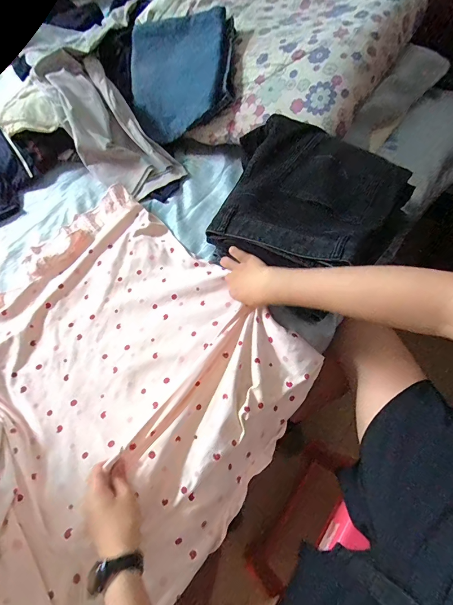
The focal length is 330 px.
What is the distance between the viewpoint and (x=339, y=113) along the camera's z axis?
57.0cm

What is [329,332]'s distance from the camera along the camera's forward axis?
0.55 metres

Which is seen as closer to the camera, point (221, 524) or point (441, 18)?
point (221, 524)

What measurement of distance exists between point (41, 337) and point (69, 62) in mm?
594

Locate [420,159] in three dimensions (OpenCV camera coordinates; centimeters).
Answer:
(42.6, -31.2, 71.8)

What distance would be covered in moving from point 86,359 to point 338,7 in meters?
0.80

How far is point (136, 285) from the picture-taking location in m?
0.59

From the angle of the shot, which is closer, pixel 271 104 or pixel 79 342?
pixel 79 342

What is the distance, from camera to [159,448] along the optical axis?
445 millimetres

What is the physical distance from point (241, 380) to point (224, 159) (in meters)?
0.49

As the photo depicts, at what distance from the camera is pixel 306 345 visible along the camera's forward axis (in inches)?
20.50

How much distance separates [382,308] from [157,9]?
825 mm

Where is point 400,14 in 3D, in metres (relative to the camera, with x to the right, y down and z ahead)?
(0.318, -0.522, 0.600)

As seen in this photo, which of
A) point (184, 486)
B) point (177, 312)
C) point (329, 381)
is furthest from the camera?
point (329, 381)

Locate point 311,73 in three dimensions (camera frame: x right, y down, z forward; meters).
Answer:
(0.149, -0.400, 0.575)

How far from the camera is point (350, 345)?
0.57m

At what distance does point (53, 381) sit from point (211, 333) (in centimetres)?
26.2

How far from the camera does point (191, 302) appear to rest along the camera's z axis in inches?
22.14

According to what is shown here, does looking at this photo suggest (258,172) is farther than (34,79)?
No

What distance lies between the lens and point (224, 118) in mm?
670

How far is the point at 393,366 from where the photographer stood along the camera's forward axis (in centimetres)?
53.4

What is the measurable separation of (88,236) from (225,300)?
1.007ft

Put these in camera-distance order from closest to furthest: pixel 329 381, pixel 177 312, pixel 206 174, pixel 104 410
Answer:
1. pixel 104 410
2. pixel 177 312
3. pixel 206 174
4. pixel 329 381
